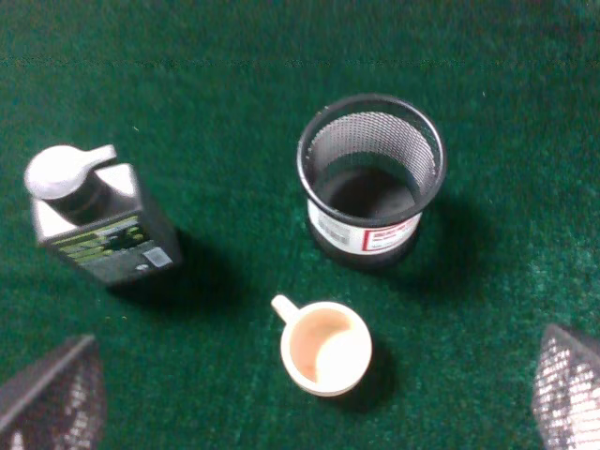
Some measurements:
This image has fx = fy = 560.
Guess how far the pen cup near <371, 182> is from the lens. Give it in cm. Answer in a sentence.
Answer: It's about 43.2 cm away.
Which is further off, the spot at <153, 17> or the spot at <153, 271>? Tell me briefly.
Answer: The spot at <153, 17>, I'd say.
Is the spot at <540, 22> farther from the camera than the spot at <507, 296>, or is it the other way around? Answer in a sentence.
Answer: That would be the spot at <540, 22>.
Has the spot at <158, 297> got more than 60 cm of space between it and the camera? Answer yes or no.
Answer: No
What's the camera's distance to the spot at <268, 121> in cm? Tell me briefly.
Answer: Close to 46.9 cm.
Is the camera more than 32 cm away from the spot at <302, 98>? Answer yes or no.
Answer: Yes
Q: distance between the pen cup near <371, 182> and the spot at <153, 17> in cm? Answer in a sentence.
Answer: It comes to 26.0 cm.
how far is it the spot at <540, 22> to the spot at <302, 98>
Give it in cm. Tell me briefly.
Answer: Just about 21.7 cm.
